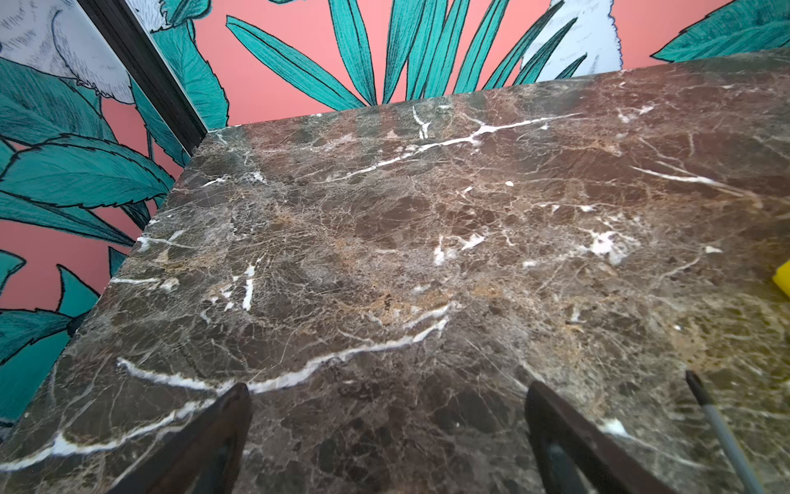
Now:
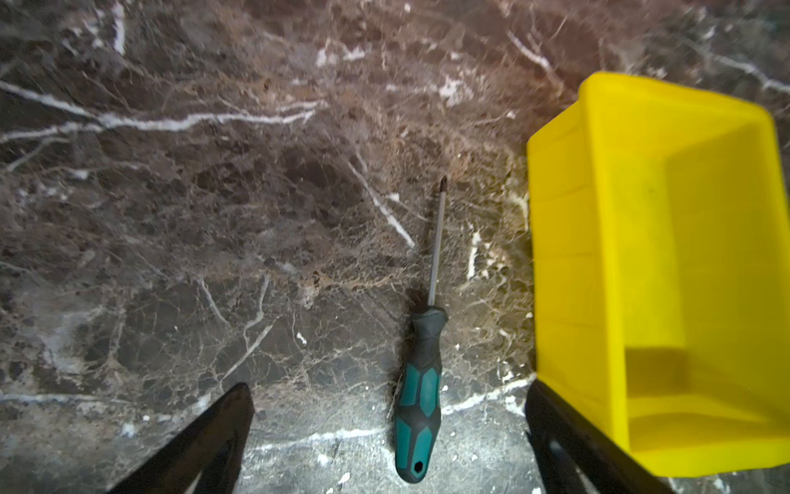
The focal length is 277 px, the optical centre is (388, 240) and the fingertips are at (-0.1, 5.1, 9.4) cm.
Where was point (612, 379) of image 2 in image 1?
out of view
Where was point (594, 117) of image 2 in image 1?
out of view
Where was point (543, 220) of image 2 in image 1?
out of view
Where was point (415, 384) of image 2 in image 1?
out of view
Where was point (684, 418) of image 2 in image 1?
out of view
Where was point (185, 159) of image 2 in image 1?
[304, 426]
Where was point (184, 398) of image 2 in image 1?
out of view
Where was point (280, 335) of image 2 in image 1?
out of view
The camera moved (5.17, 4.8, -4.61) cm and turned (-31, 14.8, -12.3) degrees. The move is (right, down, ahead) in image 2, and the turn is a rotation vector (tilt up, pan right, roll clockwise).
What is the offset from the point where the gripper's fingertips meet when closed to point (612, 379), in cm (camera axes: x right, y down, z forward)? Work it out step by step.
Match in image 1: out of view, so can't triangulate
Depth ≈ 16.3 cm
Right of the camera ≈ 13.2 cm
Down from the camera ≈ 7.7 cm
Offset = (right, down, depth) − fingertips = (13.2, 7.7, 16.3) − (-0.1, 5.1, 9.4) = (13.3, 2.6, 6.9) cm
Between the fingers? no
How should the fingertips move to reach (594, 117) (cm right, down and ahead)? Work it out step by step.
Match in image 1: out of view, so can't triangulate
Depth ≈ 18.8 cm
Right of the camera ≈ 14.0 cm
Down from the camera ≈ -7.8 cm
Offset = (right, down, depth) − fingertips = (14.0, -7.8, 18.8) − (-0.1, 5.1, 9.4) = (14.1, -12.9, 9.4) cm
Between the fingers? no
